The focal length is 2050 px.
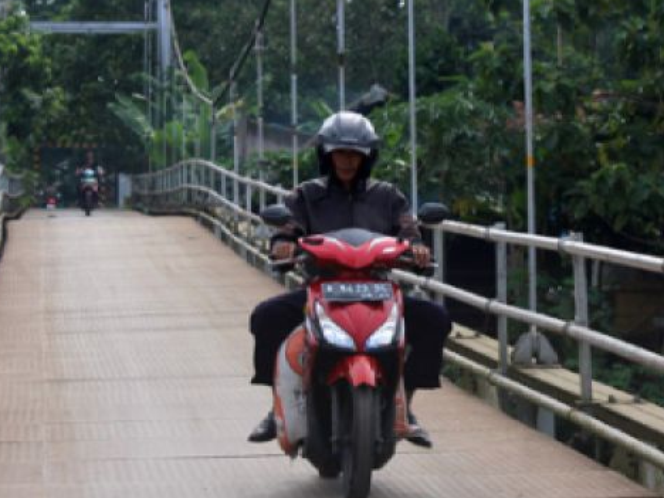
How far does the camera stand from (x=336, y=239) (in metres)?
7.37

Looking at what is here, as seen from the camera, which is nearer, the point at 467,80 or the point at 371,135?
the point at 371,135

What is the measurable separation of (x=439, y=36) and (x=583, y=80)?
9.03 m

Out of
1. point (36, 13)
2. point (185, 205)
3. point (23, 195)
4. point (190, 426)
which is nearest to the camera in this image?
point (190, 426)

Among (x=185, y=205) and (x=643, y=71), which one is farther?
(x=185, y=205)

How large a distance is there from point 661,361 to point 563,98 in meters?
13.1

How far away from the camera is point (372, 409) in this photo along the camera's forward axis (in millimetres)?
7211

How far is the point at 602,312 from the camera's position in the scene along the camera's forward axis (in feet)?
55.9

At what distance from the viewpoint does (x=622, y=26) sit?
2011 centimetres

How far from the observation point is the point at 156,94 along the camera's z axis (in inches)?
1861

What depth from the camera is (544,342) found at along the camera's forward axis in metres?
9.99

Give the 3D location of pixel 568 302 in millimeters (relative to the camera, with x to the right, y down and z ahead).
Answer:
(2532, 578, 21968)

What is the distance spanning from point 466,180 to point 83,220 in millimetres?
16188

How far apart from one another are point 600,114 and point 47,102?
103ft

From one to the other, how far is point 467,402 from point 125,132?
4828cm

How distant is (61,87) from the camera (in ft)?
183

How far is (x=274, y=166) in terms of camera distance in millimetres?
28060

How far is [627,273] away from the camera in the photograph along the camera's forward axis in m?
24.9

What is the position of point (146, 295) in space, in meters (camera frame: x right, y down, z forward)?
(-1.66, 0.42, 18.49)

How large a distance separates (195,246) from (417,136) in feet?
21.4

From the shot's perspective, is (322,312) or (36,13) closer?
(322,312)

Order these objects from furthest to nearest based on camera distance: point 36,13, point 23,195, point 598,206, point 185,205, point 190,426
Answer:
point 36,13 → point 23,195 → point 185,205 → point 598,206 → point 190,426

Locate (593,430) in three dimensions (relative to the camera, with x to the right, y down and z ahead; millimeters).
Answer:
(1043, 723, 8191)
